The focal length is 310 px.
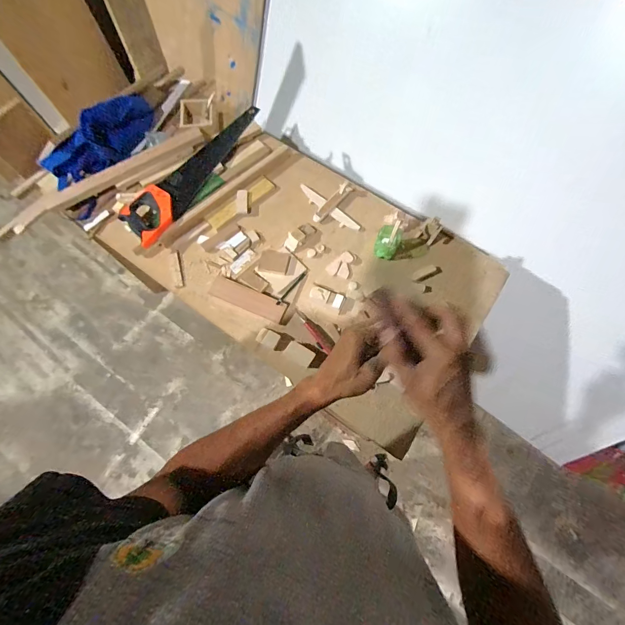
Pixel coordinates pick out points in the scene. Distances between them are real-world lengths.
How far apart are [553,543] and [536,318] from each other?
0.907 metres

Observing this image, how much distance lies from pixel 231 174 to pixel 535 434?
152.0cm

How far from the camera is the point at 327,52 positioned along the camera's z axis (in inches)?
42.78

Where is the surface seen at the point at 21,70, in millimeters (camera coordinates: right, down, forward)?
(-1225, -1019, 1322)

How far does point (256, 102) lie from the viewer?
4.195ft

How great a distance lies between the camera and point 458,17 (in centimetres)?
86.9

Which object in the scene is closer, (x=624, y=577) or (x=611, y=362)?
(x=611, y=362)

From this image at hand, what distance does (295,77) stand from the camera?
45.87 inches

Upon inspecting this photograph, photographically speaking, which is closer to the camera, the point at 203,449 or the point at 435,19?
the point at 203,449

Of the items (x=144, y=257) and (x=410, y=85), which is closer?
(x=144, y=257)

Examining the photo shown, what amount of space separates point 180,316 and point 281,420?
135.6 centimetres

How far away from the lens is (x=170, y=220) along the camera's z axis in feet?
2.582

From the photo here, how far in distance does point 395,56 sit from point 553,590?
6.413 feet

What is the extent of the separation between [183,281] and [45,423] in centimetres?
123.3

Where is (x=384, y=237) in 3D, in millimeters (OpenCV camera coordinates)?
(181, -187, 786)

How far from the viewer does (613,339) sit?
1.041 m

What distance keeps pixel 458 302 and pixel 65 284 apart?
175.2 cm

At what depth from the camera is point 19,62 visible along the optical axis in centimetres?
126.2

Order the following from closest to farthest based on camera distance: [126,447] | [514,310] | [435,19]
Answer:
[435,19] → [514,310] → [126,447]

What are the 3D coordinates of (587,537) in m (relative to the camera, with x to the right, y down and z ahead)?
(1.064, 0.869, 1.214)

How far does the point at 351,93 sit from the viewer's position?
3.682ft

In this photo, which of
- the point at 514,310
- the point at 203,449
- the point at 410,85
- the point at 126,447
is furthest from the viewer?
the point at 126,447

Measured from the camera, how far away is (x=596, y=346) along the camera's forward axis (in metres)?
1.078
